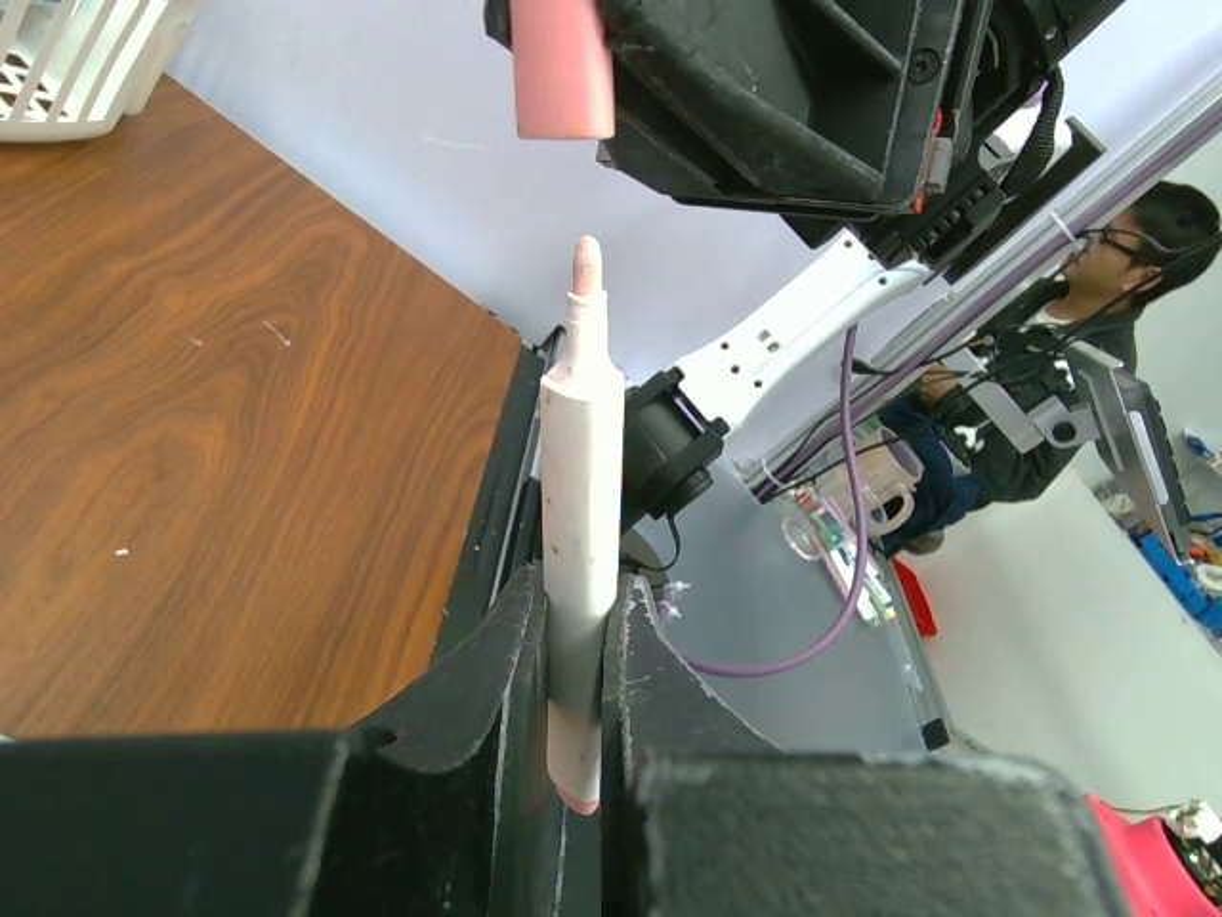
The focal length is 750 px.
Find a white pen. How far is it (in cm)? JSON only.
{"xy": [583, 386], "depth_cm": 10.4}
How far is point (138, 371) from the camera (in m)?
0.414
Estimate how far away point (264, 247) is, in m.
0.565
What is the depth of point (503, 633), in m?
0.106
